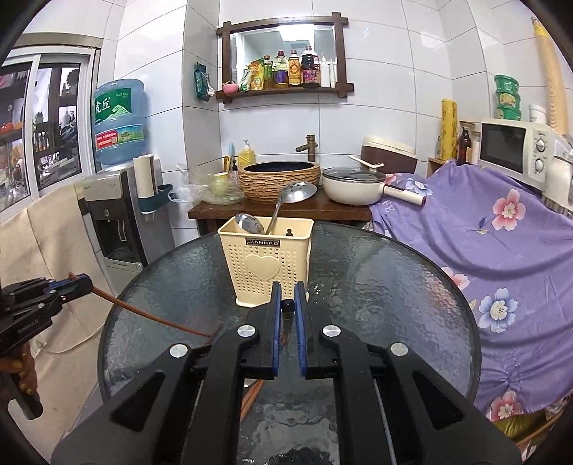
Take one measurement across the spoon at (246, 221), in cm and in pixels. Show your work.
True size ≈ 5.5 cm
Endpoints: (235, 216), (264, 231)
Apparent size = √((264 - 235)² + (231 - 216)²) = 33 px
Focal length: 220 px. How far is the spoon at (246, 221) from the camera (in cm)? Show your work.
Depth = focal length · true size / apparent size = 220 · 5.5 / 33 = 36.7 cm
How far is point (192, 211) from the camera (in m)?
0.938
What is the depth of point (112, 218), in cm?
75.1
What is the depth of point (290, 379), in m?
0.258
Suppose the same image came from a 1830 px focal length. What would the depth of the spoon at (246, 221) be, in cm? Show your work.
Depth = focal length · true size / apparent size = 1830 · 5.5 / 33 = 305.0 cm
